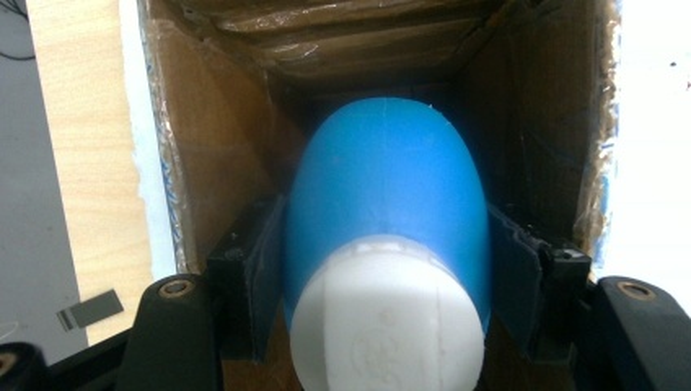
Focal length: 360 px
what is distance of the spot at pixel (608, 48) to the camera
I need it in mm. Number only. 73
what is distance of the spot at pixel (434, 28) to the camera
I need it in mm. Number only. 130
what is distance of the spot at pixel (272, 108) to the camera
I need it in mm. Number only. 157
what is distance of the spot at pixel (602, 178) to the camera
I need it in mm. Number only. 77
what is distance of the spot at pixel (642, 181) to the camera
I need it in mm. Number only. 233
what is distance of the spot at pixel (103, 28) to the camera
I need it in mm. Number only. 272
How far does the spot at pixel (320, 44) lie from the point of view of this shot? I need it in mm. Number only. 140
